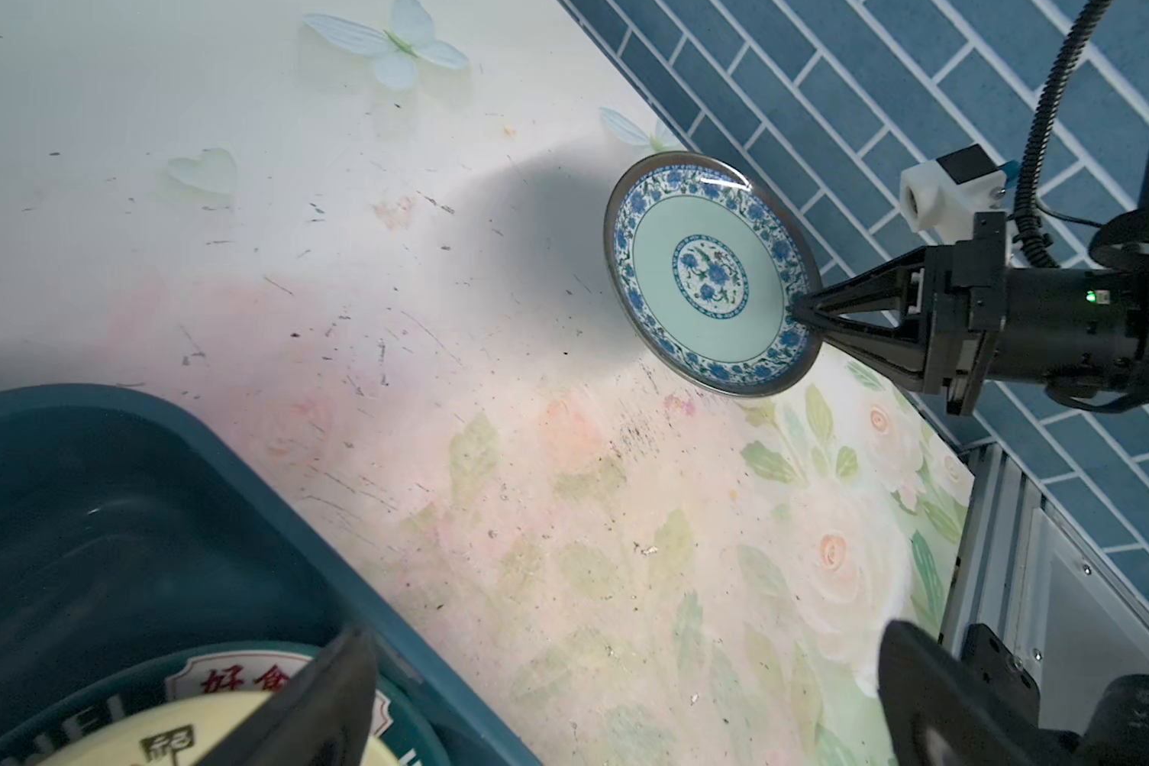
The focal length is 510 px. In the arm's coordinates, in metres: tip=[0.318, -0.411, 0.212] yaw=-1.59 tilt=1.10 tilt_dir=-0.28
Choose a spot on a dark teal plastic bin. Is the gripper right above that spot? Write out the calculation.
Dark teal plastic bin: at (107, 547)
Where the gripper would land: (462, 678)
Error right in the picture ~ -0.137 m
Error up in the picture ~ 0.043 m
Picture right, in the arm's axes = (cos(yaw), sin(yaw)) = (cos(-1.59), sin(-1.59)) = (-0.019, -1.000)
Picture up, in the arm's axes = (-sin(yaw), cos(yaw)) = (1.000, -0.019)
Move = error right * picture right + error up * picture up = -0.137 * (-0.019, -1.000) + 0.043 * (1.000, -0.019) = (0.046, 0.136) m
Target = tip + move = (0.318, -0.411) + (0.046, 0.136) = (0.364, -0.275) m
Length of the move = sqrt(0.046**2 + 0.136**2) = 0.144 m
Lined up (within 0.02 m)? 0.144 >= 0.02, so no
